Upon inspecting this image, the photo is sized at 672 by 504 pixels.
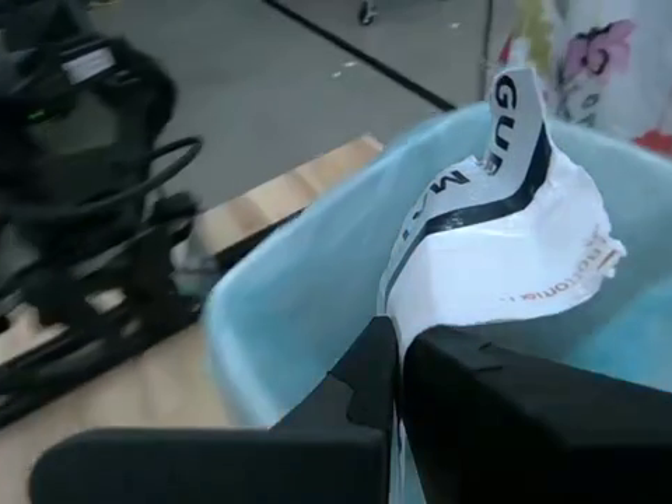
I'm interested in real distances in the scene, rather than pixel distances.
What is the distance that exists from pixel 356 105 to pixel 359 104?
0.055 ft

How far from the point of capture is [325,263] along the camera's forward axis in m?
0.252

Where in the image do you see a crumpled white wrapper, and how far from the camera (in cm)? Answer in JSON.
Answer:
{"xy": [503, 230], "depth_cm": 11.9}

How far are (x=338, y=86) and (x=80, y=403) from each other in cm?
211.4

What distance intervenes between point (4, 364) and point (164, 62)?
2728 millimetres

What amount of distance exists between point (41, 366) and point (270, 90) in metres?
2.148

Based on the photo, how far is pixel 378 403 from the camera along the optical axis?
0.207 ft

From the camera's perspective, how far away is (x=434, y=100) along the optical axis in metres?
2.117

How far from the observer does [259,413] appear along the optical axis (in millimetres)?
176

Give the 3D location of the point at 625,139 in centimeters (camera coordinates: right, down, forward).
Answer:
(75.2, -29.3, 115.4)

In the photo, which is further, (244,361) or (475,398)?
(244,361)

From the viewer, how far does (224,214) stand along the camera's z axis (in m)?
0.663

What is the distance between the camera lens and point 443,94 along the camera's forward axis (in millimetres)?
2114

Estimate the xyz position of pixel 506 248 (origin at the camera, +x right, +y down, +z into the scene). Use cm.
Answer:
(4.4, -0.1, 11.6)

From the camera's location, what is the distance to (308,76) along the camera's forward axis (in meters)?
2.452

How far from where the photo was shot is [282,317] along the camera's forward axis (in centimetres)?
23.7

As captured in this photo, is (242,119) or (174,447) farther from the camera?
(242,119)

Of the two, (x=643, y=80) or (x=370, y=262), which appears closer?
(x=370, y=262)

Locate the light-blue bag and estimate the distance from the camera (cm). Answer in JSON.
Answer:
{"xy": [265, 301], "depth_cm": 22.6}
